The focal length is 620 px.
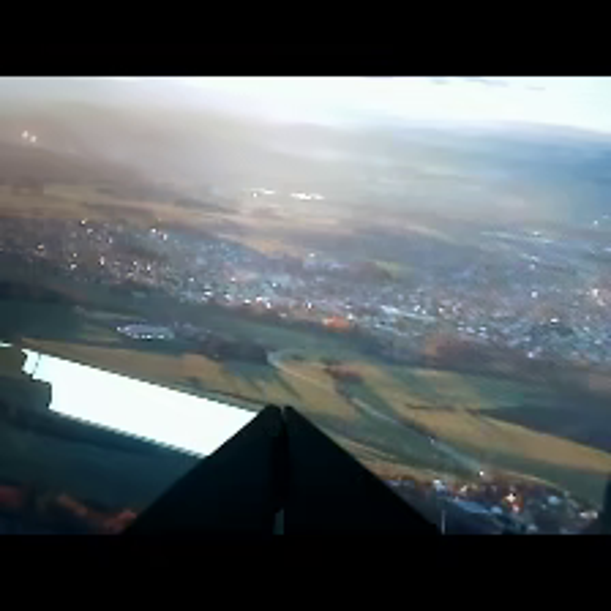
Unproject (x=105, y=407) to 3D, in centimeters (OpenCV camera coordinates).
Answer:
(-11.6, 4.9, 45.0)

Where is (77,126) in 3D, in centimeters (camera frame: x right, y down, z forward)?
(-13.9, -15.7, 46.3)

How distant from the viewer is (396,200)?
16.35 inches

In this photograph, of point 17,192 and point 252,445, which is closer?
point 252,445

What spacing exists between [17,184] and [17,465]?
0.209 m

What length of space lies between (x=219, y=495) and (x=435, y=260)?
0.331 m

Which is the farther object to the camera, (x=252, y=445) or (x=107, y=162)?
(x=107, y=162)

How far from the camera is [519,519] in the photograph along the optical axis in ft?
1.294

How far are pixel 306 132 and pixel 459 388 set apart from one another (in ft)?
0.658

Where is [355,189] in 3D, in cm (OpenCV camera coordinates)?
(6.1, -10.1, 42.1)

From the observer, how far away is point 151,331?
1.464 ft

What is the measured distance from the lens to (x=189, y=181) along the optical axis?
0.444 metres

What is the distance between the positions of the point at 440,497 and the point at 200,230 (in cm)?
24.3

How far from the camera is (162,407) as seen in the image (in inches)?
17.46

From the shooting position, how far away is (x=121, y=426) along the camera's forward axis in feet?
1.467

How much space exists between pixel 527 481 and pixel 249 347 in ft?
0.651

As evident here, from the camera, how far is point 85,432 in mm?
451

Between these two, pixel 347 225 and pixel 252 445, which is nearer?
pixel 252 445

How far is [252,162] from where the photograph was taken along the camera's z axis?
436 mm

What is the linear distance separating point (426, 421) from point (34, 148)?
34.6cm

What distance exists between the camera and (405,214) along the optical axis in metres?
0.414
